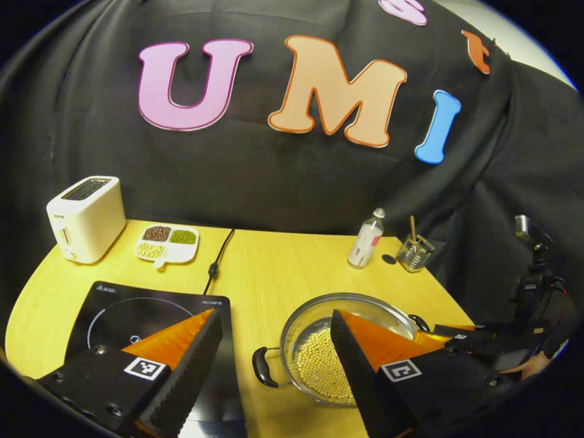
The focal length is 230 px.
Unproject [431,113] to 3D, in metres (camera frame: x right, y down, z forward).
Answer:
(0.438, -0.365, 0.524)

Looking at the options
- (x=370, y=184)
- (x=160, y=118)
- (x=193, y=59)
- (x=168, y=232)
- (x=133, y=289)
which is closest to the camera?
(x=133, y=289)

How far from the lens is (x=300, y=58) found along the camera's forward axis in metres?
0.391

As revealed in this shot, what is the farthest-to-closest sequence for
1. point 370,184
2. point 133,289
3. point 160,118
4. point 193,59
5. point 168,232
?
point 370,184
point 168,232
point 160,118
point 193,59
point 133,289

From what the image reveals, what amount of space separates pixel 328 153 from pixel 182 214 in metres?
0.452

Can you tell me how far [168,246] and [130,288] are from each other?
19.4 cm

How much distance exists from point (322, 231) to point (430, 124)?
53.6 cm

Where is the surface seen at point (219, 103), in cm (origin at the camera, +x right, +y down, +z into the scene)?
(-16.5, -30.6, 44.1)

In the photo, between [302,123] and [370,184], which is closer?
[302,123]

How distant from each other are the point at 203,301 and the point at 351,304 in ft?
0.879

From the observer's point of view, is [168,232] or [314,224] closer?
[168,232]

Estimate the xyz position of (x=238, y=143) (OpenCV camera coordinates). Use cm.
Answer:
(-12.9, -21.0, 51.0)

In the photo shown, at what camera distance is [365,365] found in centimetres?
7.8

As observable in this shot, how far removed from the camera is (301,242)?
66.7 cm

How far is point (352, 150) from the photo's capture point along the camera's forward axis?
567 millimetres

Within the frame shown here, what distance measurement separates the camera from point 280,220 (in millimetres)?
668

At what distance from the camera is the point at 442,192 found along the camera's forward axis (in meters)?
0.709

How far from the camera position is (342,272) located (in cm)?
57.2

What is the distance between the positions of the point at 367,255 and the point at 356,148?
0.327m

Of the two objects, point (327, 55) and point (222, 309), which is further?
point (327, 55)

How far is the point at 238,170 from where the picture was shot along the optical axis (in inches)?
21.78

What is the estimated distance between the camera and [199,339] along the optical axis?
3.84 inches

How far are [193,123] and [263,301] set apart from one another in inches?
19.26
